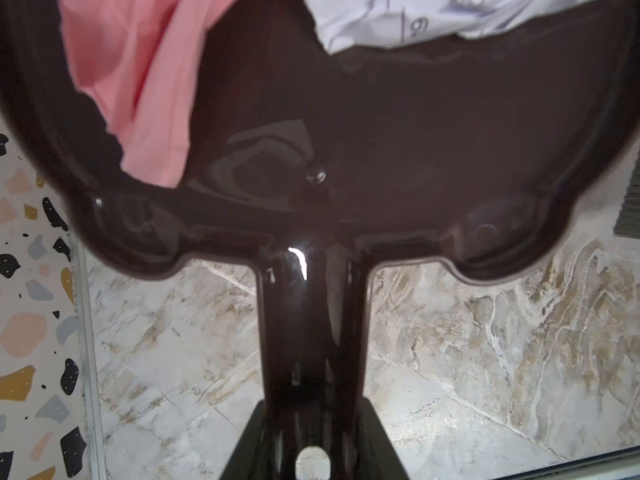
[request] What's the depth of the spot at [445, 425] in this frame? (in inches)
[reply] 13.4 inches.
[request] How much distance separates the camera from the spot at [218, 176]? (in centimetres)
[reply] 7.5 centimetres.
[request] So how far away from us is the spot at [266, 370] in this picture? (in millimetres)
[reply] 74 millimetres.
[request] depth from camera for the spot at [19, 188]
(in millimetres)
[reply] 418 millimetres.
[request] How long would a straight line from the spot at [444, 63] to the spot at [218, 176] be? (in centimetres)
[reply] 6.3 centimetres.
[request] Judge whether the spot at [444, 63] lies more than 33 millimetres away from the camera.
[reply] Yes.
